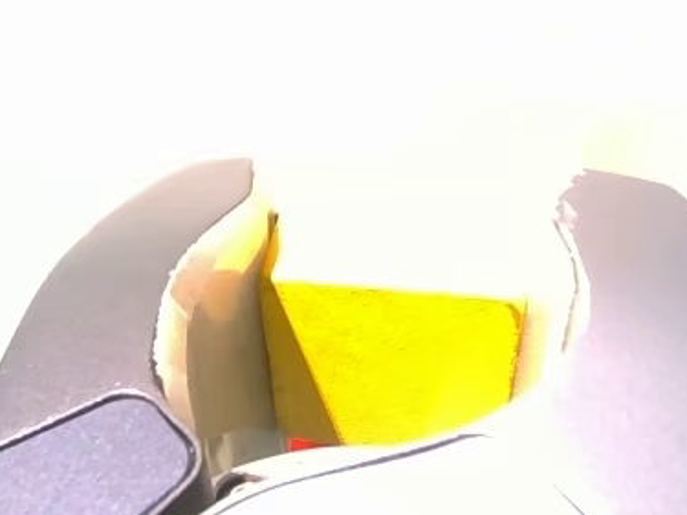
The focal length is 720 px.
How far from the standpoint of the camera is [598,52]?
0.17m

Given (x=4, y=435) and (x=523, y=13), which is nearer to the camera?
(x=4, y=435)

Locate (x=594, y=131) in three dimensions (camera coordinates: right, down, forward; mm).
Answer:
(62, -31, 183)

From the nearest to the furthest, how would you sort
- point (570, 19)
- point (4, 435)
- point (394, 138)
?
point (4, 435)
point (570, 19)
point (394, 138)

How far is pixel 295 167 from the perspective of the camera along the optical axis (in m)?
0.20

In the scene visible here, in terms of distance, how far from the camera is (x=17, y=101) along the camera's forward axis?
0.653 feet

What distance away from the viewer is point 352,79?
0.599ft

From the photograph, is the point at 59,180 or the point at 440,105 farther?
the point at 59,180

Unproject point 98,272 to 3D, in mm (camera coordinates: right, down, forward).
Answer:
(-32, 2, 89)

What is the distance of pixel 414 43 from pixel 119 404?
12.9 centimetres

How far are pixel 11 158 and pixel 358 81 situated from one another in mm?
111

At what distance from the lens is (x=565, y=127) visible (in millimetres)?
183

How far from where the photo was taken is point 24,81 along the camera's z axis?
195mm

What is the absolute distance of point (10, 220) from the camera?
0.23 meters

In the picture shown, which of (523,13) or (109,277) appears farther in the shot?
(523,13)

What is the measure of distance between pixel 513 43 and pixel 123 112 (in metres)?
0.11

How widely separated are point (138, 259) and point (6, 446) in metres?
0.03

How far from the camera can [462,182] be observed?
195 mm

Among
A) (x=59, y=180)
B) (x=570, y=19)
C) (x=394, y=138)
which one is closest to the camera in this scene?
(x=570, y=19)

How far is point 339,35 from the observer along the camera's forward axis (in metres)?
0.18

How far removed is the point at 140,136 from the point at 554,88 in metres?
0.11

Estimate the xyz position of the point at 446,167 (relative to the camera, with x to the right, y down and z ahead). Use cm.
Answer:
(2.7, -2.4, 19.4)

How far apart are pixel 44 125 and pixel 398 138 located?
0.10 meters
